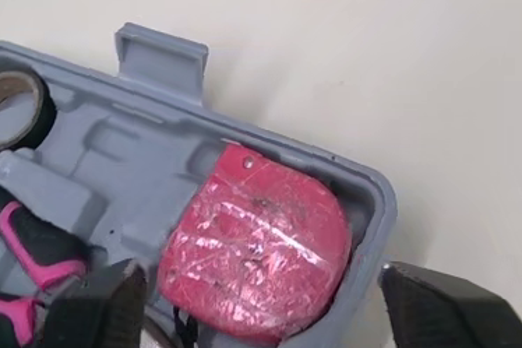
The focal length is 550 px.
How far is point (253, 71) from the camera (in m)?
0.215
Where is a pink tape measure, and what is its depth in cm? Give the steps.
Pixel: (258, 245)
Endpoints: (220, 330), (300, 170)
Size in the image = √((300 - 220)² + (330 - 170)²) = 179 px
Actual size ≈ 5.6 cm
Distance = focal length · actual size / size in the image = 550 · 5.6 / 179 = 17.2 cm
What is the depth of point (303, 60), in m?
0.212
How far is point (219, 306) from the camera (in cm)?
16.0
